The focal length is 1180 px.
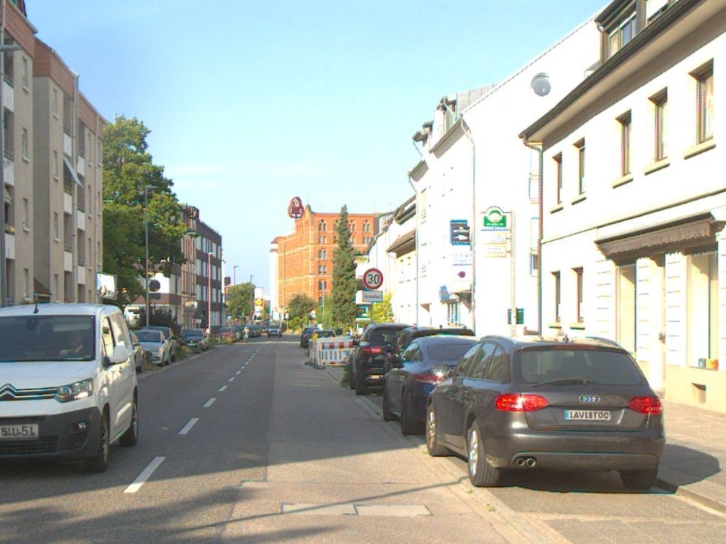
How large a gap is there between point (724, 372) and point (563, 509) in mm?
11793

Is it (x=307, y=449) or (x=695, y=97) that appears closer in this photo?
(x=307, y=449)

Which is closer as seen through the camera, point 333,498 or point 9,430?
point 333,498

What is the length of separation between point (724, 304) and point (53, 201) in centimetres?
3931

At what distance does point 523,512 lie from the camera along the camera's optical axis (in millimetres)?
9871

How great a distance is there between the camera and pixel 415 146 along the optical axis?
63.7 metres

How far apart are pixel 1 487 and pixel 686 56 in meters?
16.4

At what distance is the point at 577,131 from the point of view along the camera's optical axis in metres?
31.7

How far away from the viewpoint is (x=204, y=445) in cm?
1488

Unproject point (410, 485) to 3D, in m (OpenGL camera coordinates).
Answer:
(0.47, -2.00, -11.55)

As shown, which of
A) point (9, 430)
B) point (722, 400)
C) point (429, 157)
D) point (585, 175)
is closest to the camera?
point (9, 430)

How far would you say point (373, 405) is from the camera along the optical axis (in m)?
23.3

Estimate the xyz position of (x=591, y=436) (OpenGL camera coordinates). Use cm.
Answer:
(206, -142, -1075)

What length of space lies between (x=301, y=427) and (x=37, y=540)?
31.5 feet

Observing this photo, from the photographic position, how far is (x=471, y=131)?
46697 mm

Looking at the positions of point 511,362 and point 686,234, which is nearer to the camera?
point 511,362

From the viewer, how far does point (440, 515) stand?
31.9 ft

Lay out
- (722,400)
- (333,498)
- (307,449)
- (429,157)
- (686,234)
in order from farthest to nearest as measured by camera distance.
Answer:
(429,157) > (686,234) > (722,400) > (307,449) > (333,498)

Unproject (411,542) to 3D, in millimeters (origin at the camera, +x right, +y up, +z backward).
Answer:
(346, -1835, -8375)

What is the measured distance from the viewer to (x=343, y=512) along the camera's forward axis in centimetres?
972

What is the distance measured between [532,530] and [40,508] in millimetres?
4165

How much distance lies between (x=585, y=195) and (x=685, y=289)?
25.8 feet

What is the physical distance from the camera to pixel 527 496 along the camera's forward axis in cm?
1072
